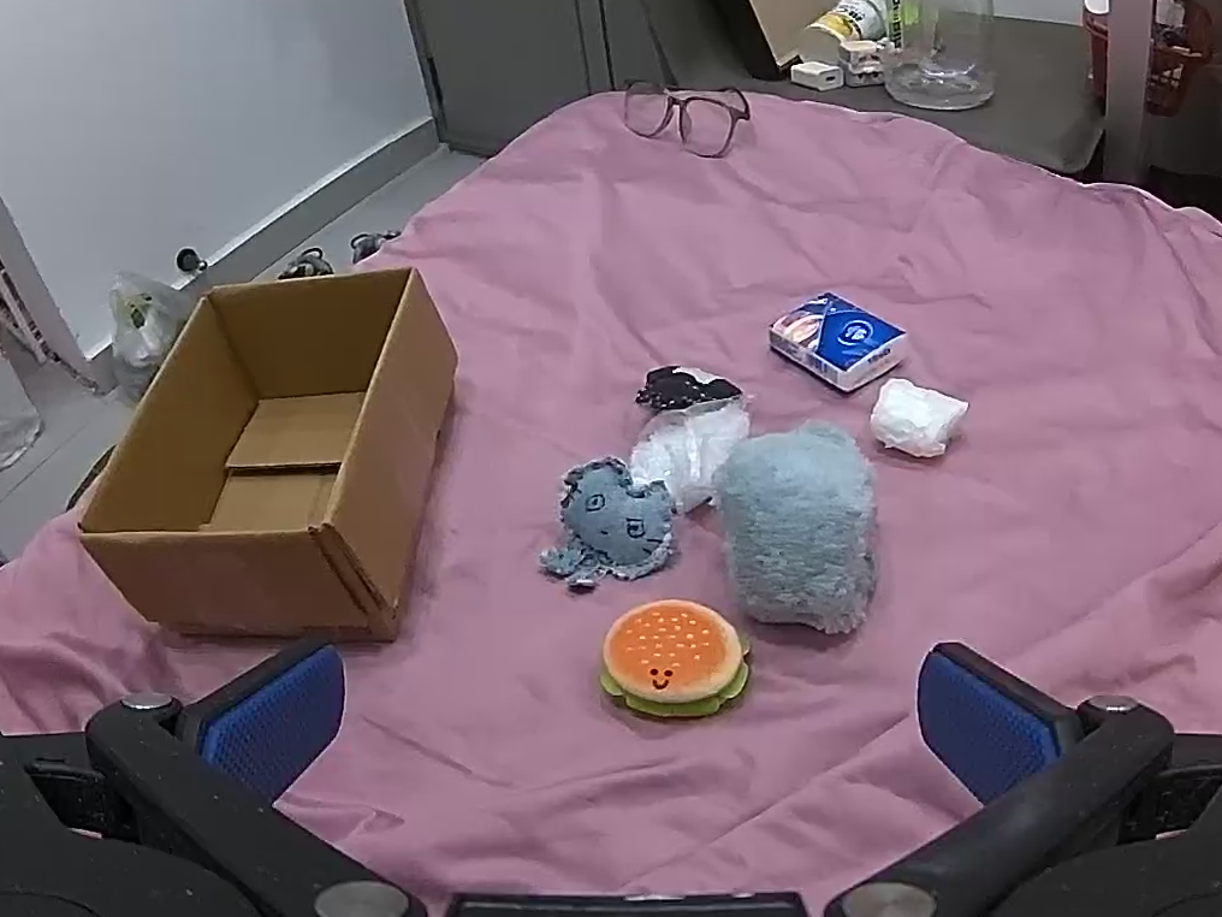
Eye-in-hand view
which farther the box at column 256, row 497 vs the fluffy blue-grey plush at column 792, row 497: box
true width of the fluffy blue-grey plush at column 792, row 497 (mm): 64
